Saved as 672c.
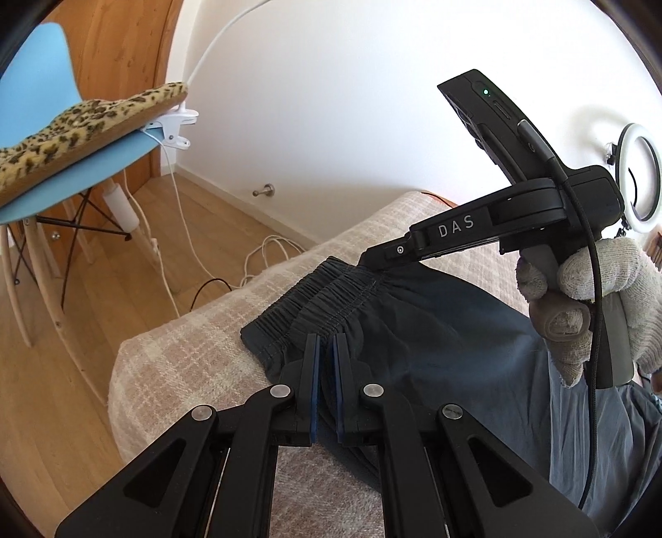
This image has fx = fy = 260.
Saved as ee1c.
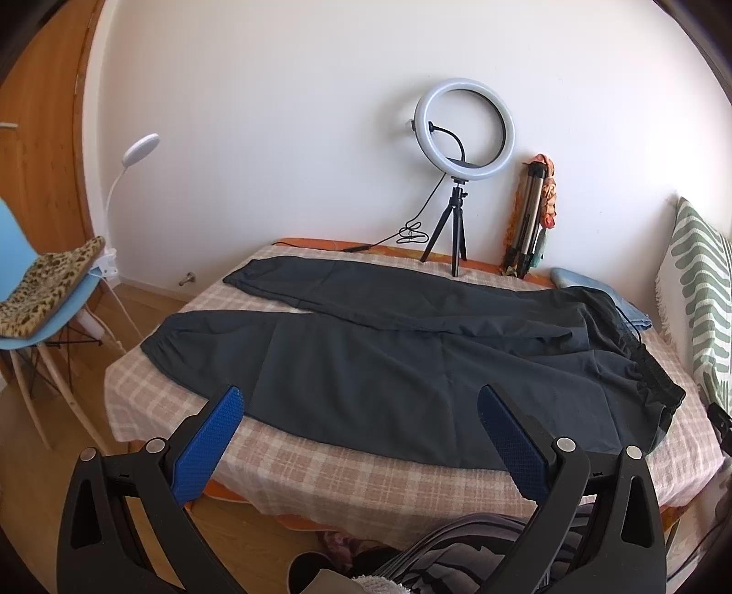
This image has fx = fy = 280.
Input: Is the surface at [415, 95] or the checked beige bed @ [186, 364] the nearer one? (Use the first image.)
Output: The checked beige bed @ [186, 364].
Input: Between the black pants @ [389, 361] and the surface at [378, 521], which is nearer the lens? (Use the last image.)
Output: The surface at [378, 521].
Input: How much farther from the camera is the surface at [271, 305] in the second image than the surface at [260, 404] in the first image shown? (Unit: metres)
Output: 0.422 m.
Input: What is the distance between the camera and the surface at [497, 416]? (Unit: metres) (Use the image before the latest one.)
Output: Approx. 0.111 m.
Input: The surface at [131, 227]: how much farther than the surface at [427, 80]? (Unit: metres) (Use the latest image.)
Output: Approx. 0.513 m.
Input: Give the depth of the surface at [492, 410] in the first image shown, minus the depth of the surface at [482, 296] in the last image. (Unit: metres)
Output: -0.394 m.
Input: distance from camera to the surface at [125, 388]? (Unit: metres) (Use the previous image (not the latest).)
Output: Approx. 0.105 m.
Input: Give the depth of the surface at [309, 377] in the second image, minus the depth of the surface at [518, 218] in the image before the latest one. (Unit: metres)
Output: 0.251 m.
